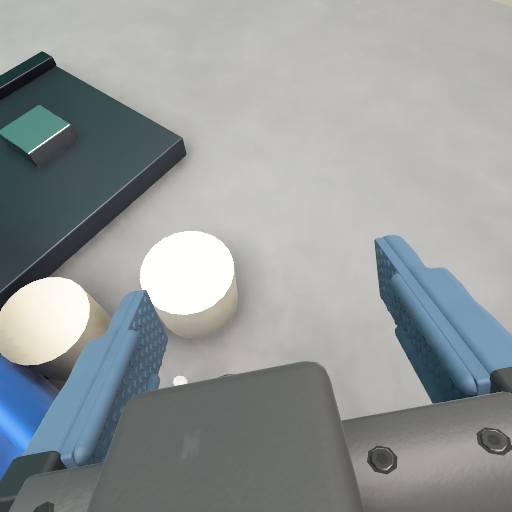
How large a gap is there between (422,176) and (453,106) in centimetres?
12.2

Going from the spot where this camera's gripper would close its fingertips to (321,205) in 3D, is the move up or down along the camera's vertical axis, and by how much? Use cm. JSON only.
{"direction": "up", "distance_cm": 6.5}

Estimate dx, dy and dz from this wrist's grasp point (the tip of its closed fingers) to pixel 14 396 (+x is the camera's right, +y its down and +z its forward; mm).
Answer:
(-124, 55, 27)

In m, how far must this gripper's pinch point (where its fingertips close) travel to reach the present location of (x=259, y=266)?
0.17

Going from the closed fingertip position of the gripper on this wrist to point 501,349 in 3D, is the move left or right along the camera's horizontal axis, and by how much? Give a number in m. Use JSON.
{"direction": "right", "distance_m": 0.053}

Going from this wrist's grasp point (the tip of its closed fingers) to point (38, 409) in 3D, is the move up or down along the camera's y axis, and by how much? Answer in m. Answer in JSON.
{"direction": "down", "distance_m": 0.065}

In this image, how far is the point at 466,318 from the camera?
0.316ft

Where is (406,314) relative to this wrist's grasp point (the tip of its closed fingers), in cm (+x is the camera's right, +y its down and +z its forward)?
(4.7, 0.4, -3.3)

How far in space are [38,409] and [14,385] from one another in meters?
0.02

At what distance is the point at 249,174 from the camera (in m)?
0.39

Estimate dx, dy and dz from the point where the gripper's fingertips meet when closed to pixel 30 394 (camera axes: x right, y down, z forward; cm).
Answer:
(-13.0, 6.3, 5.1)

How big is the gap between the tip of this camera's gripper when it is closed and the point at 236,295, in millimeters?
144

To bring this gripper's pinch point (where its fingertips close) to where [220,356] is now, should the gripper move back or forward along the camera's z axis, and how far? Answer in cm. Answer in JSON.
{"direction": "forward", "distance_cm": 13.5}

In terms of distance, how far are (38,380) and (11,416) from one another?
10.4 centimetres

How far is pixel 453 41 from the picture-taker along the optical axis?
497mm

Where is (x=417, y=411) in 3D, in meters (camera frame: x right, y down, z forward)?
(0.029, 0.028, 0.067)

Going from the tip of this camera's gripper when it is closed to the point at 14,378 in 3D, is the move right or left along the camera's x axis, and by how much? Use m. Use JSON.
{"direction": "left", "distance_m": 0.143}

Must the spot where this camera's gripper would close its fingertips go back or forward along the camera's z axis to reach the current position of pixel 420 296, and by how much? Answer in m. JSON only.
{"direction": "back", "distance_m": 0.048}

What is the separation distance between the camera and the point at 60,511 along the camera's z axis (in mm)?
66

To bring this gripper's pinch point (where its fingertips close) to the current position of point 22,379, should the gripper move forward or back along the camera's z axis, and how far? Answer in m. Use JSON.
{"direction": "forward", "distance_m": 0.068}
